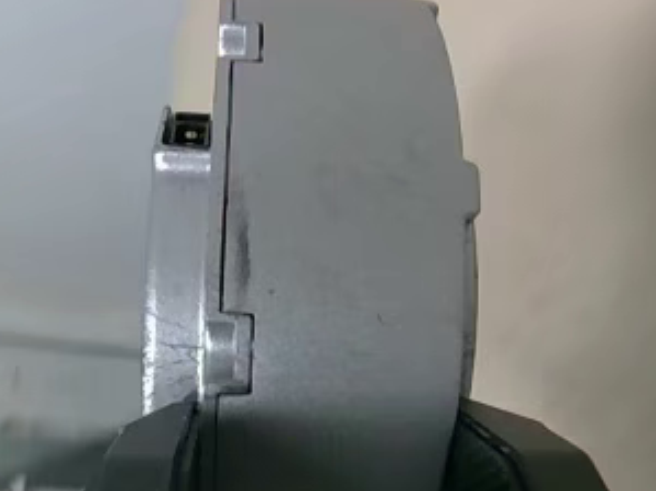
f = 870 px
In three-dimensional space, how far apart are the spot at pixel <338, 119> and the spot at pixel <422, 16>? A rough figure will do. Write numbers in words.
Two centimetres.
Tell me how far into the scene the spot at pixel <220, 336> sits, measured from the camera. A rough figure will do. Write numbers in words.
Nine centimetres.
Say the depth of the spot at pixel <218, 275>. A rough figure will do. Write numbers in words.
Nine centimetres.
